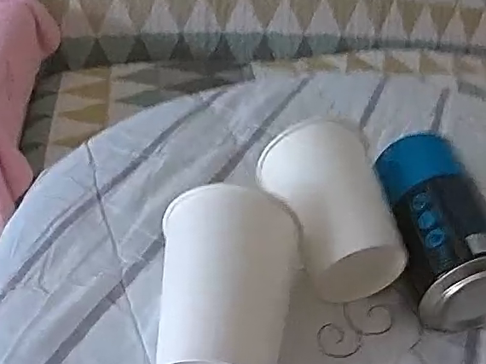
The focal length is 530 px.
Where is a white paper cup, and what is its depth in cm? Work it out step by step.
Pixel: (233, 259)
Edge pixels: (163, 292), (289, 298)
Apparent size = √((289 - 163)² + (298 - 292)²) = 126 px
Physical size ≈ 5.8 cm
Depth = focal length · physical size / apparent size = 530 · 5.8 / 126 = 24.4 cm
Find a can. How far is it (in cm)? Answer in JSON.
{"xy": [465, 267], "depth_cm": 23.6}
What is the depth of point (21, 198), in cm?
85.2
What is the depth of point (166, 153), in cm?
38.5
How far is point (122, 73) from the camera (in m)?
1.225
